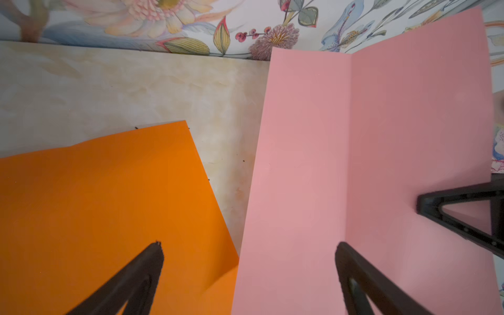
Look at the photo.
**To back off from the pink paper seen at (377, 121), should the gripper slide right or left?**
left

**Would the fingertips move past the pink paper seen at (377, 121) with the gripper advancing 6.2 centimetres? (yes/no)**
no

